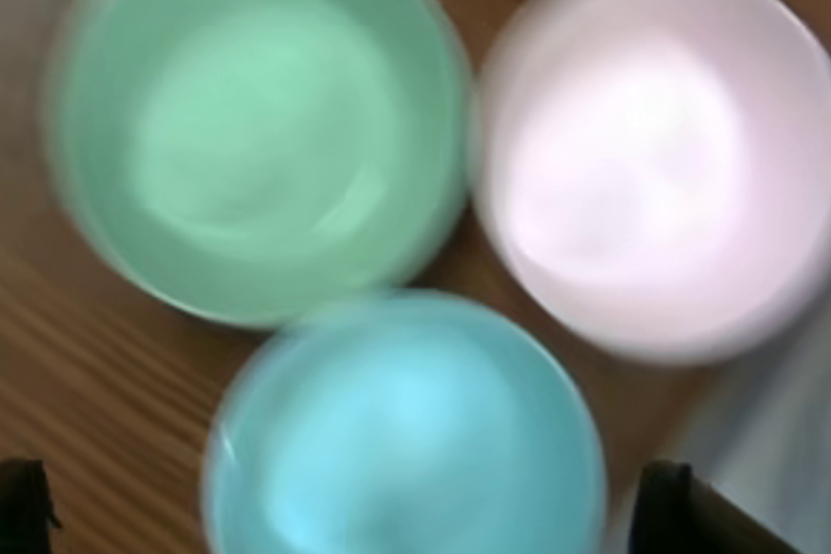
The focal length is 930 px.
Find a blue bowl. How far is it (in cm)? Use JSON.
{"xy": [406, 472], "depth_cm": 32.1}
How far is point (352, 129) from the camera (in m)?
0.317
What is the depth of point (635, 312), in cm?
28.4
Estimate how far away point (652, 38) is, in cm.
28.4
